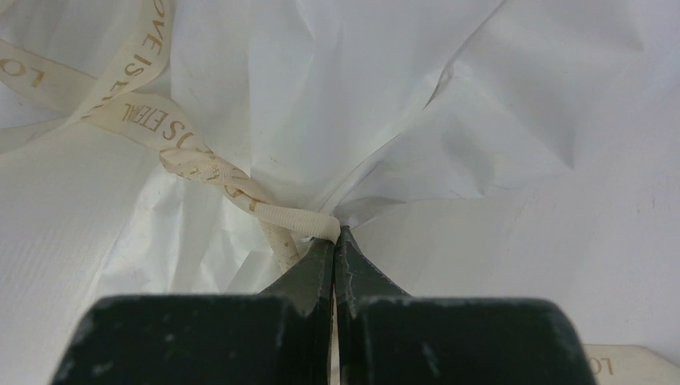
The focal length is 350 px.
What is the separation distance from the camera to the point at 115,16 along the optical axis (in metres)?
0.179

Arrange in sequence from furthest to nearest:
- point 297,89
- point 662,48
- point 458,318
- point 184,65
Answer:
point 662,48, point 184,65, point 297,89, point 458,318

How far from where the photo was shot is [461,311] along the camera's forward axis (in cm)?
3.3

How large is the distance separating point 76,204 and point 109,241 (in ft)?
0.083

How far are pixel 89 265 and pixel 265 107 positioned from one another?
5.39 inches

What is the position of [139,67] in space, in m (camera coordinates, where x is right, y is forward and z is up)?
(-0.100, 0.172, 0.063)

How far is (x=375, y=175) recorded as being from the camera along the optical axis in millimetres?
133

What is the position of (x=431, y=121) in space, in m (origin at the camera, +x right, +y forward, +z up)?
(0.036, 0.134, 0.028)

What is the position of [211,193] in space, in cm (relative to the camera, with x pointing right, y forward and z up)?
(-6.5, 17.8, 0.0)

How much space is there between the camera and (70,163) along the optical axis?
0.179 metres

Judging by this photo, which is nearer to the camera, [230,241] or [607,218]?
[230,241]

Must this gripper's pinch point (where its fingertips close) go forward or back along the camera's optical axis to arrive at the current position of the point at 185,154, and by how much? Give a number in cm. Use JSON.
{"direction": "back", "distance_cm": 1.9}

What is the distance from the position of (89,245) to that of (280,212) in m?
0.127

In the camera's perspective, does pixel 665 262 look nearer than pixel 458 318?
No

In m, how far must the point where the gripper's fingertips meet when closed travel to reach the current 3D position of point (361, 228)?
0.048

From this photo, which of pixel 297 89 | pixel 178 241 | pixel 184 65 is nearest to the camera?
pixel 297 89

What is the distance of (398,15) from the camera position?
13.3 cm

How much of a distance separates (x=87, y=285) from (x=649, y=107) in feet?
1.116

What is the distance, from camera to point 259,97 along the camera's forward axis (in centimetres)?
12.7

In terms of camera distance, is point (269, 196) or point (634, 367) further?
point (634, 367)

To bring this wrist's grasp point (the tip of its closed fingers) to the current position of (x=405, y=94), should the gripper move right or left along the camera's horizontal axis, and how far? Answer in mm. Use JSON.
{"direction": "right", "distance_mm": 28}

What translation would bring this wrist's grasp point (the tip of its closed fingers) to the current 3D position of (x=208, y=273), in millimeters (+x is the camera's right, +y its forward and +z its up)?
(-67, 34, -25)

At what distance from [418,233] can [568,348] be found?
6.70 inches

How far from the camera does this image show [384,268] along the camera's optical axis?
0.198 metres

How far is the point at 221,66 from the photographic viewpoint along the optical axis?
0.160 metres

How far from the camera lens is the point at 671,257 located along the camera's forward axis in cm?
21.6

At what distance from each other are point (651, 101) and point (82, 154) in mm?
329
